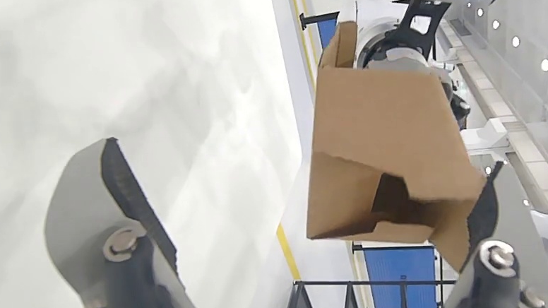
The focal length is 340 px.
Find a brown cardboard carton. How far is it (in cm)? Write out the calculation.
Location: (392, 170)
Edges: (313, 126), (468, 159)
Apparent size = sqrt((468 - 313)^2 + (159 - 126)^2) = 158 px
Actual size: about 7.9 cm
Distance = focal length * actual size / apparent size = 340 * 7.9 / 158 = 17.0 cm
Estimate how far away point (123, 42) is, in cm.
27.8
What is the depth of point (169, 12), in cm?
34.2
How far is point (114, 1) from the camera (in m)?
0.271
